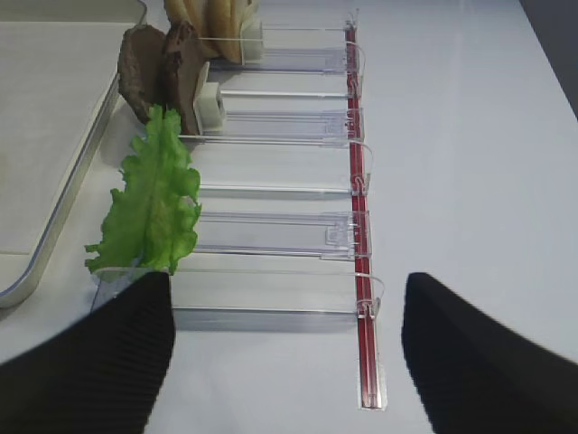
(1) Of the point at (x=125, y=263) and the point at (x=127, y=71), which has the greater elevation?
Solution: The point at (x=127, y=71)
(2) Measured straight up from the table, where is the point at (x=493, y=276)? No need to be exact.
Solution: About 0 cm
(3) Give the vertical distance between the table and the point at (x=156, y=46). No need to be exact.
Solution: About 7 cm
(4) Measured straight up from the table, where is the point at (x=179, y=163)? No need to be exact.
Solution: About 10 cm
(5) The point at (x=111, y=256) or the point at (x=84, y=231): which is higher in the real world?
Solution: The point at (x=111, y=256)
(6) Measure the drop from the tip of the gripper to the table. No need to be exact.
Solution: About 17 cm
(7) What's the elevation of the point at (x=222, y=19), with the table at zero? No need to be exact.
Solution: About 6 cm
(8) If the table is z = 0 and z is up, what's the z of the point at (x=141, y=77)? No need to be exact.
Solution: About 7 cm
